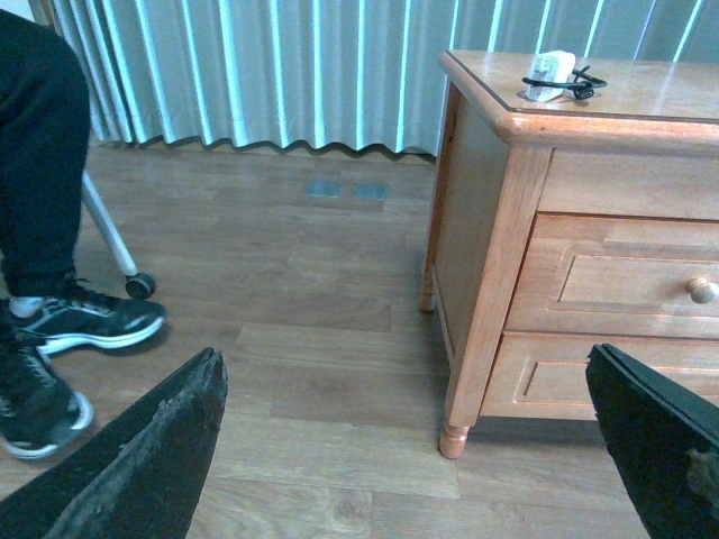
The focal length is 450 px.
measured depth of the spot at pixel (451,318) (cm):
68.7
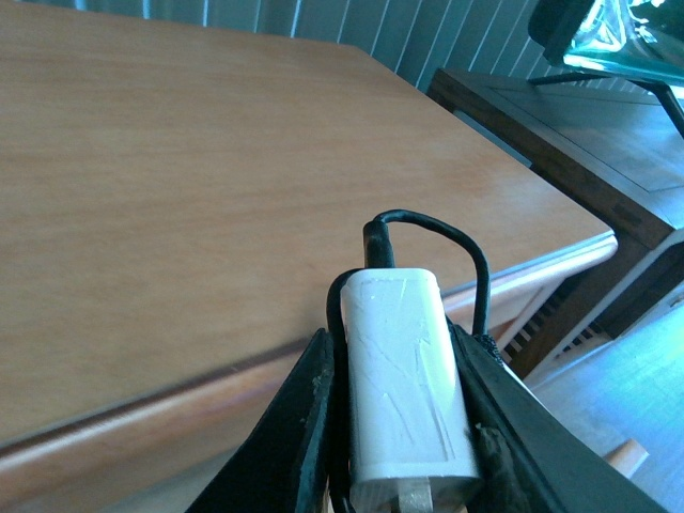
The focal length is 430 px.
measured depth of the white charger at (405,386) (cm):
7.4
